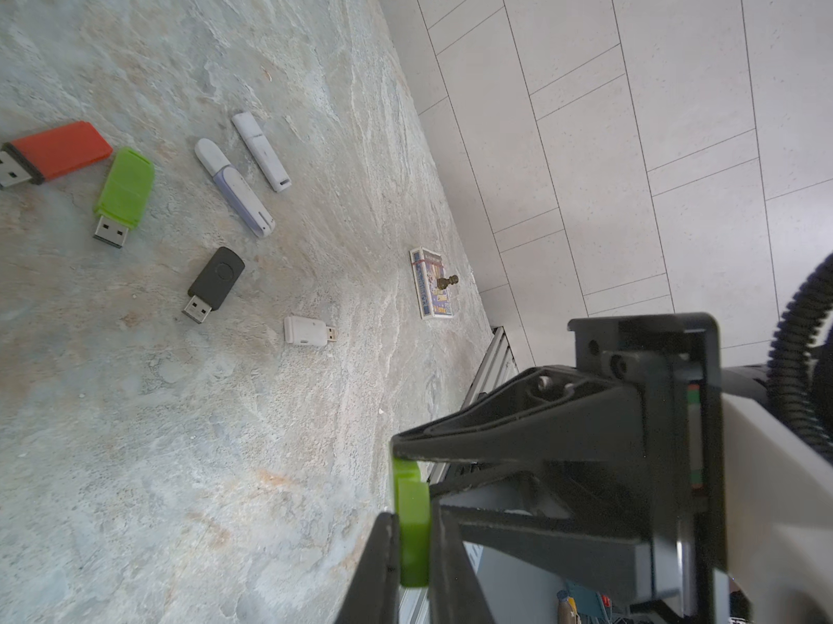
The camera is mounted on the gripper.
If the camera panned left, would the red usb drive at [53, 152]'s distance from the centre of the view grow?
no
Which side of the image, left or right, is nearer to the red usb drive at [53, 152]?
left
